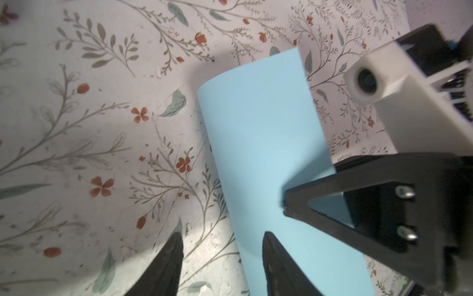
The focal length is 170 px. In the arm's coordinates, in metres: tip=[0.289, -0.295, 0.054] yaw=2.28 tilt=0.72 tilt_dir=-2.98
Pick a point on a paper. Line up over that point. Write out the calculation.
Paper: pixel (261, 128)
Going straight down, the gripper lands at: (196, 219)
Gap right in the picture ~ 0.034 m
Gap up in the picture ~ 0.066 m
Picture right, in the arm's axes = (cos(yaw), sin(yaw)) = (cos(2.28), sin(2.28)) = (-0.651, 0.759)
Picture up, in the arm's axes = (-sin(yaw), cos(yaw)) = (-0.759, -0.651)
Move = gap right * picture right + gap up * picture up = 0.034 * (-0.651, 0.759) + 0.066 * (-0.759, -0.651) = (-0.072, -0.017) m
Target = tip + move = (0.289, -0.295) + (-0.072, -0.017) = (0.217, -0.312) m
Distance to move = sqrt((-0.072)**2 + (-0.017)**2) = 0.074 m
Lined up already (within 0.02 m)? 0.074 >= 0.02, so no
